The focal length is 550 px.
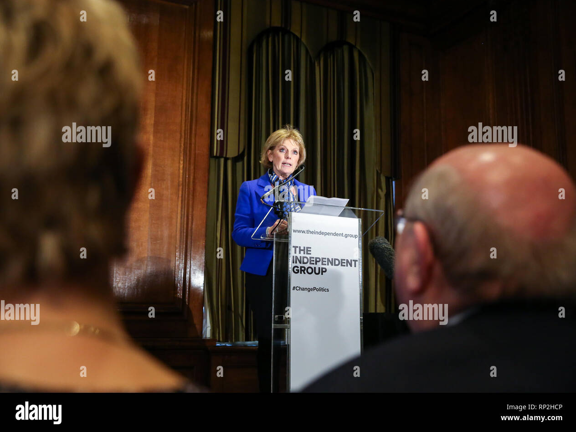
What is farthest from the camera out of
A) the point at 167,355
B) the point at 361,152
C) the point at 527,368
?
the point at 361,152

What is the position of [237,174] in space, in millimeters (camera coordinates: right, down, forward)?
(-412, -338, 4422)

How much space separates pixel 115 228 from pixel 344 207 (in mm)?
2353

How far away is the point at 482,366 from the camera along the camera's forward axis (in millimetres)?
581

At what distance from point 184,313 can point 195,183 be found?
39.8 inches

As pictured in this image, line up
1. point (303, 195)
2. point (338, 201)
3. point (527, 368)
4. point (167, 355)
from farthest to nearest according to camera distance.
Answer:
1. point (167, 355)
2. point (303, 195)
3. point (338, 201)
4. point (527, 368)

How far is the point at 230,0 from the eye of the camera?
14.9 feet

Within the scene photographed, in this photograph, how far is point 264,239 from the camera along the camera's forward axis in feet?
9.54

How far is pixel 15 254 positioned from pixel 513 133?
14.7 feet

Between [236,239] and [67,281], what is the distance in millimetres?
2783

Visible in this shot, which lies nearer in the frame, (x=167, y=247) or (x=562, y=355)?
(x=562, y=355)

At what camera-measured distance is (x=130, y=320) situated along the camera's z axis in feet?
13.1

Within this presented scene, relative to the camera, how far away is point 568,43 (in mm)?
4120

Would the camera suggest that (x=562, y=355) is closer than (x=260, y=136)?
Yes

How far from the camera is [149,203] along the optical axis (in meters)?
4.19

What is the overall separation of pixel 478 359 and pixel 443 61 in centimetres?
514

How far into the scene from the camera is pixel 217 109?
14.4ft

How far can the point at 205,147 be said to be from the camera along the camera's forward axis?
436 cm

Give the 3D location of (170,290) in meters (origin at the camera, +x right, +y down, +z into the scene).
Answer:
(-0.89, 0.57, 4.14)

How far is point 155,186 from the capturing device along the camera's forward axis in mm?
4216

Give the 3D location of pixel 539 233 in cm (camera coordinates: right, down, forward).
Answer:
(29, 2, 62)

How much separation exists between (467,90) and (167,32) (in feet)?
8.80

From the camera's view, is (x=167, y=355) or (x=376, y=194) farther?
(x=376, y=194)
